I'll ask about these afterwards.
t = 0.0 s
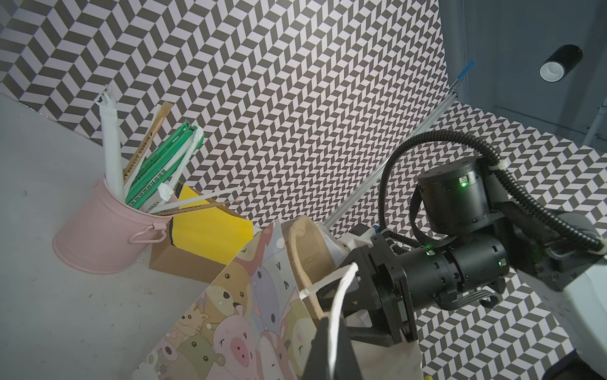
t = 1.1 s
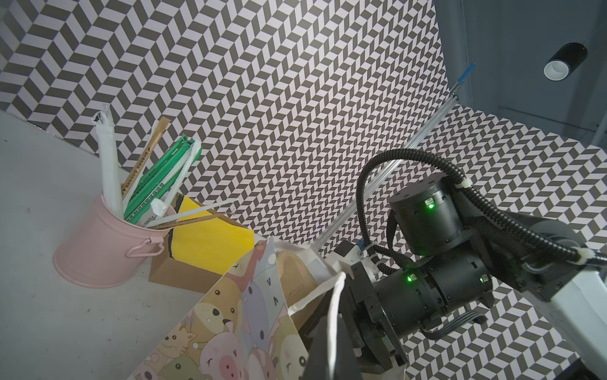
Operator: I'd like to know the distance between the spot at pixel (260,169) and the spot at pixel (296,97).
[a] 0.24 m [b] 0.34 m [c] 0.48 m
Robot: a
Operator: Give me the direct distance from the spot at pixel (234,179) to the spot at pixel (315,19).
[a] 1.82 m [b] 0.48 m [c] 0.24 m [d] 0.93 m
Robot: b
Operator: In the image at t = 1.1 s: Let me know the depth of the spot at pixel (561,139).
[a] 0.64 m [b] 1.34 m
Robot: a
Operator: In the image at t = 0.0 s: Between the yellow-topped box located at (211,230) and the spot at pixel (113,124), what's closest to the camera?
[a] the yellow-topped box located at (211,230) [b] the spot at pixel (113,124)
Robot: b
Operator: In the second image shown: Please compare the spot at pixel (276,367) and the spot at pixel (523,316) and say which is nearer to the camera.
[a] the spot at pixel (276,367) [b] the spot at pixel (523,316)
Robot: a
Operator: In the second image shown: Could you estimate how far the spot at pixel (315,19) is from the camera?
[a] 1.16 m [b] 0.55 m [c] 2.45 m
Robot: b
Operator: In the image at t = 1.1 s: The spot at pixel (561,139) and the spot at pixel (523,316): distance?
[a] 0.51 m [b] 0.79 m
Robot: a
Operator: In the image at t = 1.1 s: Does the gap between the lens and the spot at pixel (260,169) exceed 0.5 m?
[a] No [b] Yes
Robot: b
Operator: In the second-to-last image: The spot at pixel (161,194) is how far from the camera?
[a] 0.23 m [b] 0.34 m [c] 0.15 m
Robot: a
